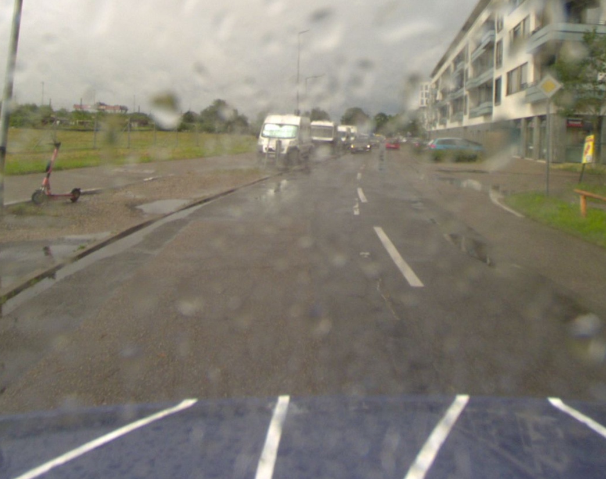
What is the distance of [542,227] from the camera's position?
33.6 ft

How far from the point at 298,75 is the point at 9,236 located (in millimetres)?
29333

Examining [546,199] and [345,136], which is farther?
[345,136]

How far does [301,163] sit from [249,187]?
11.2 metres

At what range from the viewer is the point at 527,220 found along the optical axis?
1105cm

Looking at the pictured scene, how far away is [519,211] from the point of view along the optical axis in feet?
39.2

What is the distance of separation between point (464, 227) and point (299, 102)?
2730cm

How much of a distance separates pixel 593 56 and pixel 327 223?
2303 cm

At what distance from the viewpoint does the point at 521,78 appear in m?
40.6

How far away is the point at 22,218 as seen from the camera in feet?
28.9

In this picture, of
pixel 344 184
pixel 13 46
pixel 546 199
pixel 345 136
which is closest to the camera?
pixel 13 46

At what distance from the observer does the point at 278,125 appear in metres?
26.0

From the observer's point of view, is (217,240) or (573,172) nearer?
(217,240)

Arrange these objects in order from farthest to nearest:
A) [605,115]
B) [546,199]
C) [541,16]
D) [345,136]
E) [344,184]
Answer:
[345,136], [541,16], [605,115], [344,184], [546,199]

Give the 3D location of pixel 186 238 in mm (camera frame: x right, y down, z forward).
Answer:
(-1838, -50, 8341)

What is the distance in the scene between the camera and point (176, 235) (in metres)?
8.71

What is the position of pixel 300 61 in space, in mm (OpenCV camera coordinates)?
(-225, -12102, 34504)

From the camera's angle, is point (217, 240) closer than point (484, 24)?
Yes

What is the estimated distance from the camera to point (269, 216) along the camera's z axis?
1030 cm

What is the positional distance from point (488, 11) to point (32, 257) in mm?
58439

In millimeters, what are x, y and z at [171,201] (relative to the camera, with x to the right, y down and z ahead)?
(-3060, -907, 12188)

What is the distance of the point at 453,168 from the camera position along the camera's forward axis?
28892mm

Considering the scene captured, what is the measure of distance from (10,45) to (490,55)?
186ft
